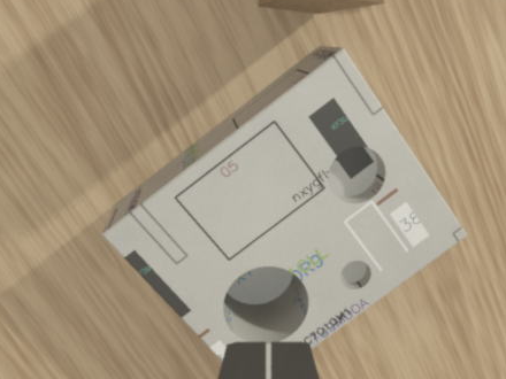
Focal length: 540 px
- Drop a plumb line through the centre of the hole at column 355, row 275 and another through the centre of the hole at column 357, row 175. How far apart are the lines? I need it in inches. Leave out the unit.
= 1
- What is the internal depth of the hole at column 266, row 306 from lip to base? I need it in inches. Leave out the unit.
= 1
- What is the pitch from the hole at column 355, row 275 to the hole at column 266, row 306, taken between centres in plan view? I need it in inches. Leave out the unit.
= 1
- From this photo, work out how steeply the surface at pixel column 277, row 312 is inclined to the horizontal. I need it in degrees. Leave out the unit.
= 90
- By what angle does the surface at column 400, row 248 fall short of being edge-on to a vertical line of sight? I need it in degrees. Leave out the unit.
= 90
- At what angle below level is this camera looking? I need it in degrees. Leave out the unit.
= 73
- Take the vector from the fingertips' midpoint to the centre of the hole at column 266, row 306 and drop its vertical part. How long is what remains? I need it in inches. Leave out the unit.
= 1
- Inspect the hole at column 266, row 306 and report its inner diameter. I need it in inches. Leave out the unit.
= 1
